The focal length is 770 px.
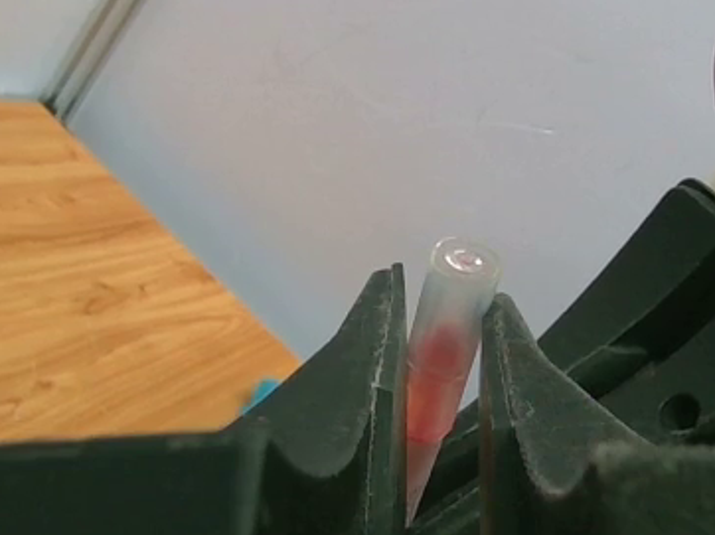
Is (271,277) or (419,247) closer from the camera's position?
(419,247)

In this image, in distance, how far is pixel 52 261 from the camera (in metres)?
0.681

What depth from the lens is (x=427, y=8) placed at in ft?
2.476

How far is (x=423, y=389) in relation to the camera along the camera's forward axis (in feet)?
0.451

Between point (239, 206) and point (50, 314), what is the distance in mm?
287

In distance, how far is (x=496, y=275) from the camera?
0.419 ft

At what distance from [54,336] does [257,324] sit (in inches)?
8.97

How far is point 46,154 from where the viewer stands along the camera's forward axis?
807mm

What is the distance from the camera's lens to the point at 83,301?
2.178ft

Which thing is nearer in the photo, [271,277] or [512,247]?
[512,247]

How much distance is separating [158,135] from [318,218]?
0.221m

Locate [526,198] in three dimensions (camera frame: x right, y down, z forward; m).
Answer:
(0.165, -0.067, 0.740)

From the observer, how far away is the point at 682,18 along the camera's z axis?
655mm

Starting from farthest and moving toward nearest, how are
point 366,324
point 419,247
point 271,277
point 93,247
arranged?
point 271,277
point 419,247
point 93,247
point 366,324

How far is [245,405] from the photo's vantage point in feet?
2.259

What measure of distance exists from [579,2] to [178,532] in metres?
0.739

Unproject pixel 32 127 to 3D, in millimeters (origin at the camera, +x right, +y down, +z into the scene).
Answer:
(-334, -147, 833)

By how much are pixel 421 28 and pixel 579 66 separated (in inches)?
6.49

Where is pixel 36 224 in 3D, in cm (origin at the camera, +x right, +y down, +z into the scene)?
(-27.7, -3.9, 70.7)

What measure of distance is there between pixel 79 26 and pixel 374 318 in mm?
871

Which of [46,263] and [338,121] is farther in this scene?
[338,121]

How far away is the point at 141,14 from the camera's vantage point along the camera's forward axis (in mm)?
894

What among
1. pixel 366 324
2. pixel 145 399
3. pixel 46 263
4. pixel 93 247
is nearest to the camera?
pixel 366 324
